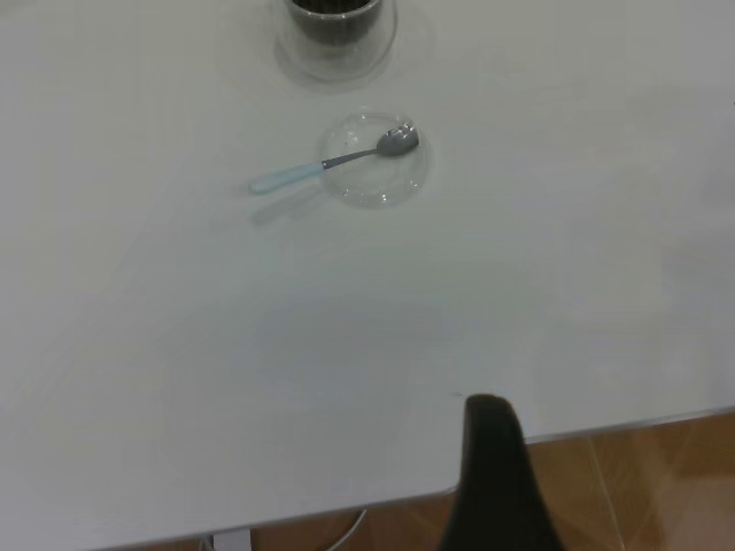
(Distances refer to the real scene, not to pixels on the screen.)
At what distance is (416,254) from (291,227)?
0.321 ft

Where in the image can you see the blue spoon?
[339,161]

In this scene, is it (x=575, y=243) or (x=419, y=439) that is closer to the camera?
(x=419, y=439)

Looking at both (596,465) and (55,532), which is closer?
(55,532)

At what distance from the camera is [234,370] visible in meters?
0.488

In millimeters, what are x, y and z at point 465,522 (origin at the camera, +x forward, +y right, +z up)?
(87, 11, -29)

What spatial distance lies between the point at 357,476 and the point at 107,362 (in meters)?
0.191

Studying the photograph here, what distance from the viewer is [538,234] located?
21.02 inches

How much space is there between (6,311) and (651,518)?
1.091 metres

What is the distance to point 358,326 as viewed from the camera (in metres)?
0.502

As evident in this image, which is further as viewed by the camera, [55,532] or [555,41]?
[555,41]

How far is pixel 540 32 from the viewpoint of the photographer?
621 millimetres

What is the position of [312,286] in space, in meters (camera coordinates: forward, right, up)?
(0.516, -0.046, -0.002)

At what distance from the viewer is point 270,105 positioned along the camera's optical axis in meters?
0.587

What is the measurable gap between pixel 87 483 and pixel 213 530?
3.45 inches

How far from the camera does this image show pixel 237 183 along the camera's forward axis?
0.554 metres

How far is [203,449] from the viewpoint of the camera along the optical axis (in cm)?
46.6

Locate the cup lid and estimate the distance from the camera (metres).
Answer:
[376,172], 0.557 metres

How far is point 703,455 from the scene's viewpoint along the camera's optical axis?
126.1 centimetres
